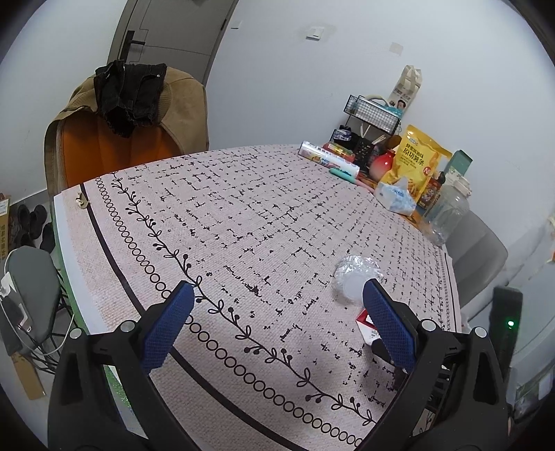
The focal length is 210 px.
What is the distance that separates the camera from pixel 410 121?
82.8cm

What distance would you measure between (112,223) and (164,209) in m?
0.08

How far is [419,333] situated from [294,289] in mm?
186

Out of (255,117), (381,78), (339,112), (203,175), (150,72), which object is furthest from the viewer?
(255,117)

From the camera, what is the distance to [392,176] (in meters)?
0.71

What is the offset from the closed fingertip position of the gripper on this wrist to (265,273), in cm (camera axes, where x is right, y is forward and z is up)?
(-1.4, 11.5, -2.6)

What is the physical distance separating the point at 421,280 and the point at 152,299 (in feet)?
1.50

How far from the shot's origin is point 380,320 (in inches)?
3.41

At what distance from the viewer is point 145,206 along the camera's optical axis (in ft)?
0.83

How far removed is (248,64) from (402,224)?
1432 millimetres

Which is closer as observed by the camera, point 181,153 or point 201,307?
point 201,307

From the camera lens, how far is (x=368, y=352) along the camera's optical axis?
7.78 inches

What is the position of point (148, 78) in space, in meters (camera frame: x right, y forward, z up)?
(-0.390, 0.451, 0.436)

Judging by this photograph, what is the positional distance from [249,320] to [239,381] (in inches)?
2.54

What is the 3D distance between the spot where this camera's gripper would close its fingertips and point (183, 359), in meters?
0.11

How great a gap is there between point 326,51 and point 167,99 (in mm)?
959

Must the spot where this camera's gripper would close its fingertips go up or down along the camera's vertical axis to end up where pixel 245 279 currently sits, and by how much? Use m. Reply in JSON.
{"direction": "down", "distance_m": 0.029}

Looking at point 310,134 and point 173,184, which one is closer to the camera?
point 173,184

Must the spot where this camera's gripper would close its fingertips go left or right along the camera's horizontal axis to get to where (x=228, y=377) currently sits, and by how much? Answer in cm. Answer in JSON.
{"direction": "left", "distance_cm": 4.0}

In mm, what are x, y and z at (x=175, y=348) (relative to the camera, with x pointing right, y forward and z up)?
(-86, 142, -106)

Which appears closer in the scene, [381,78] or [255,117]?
[381,78]

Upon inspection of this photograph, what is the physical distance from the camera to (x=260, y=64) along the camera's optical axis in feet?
3.81

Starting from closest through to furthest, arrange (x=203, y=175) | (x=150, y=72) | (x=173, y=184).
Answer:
(x=173, y=184), (x=203, y=175), (x=150, y=72)

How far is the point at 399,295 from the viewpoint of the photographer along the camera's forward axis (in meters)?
0.29

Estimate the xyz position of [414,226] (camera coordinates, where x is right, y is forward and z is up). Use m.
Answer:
(0.440, 0.582, -0.015)

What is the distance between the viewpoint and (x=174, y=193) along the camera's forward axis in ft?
0.98

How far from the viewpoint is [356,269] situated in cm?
26.7
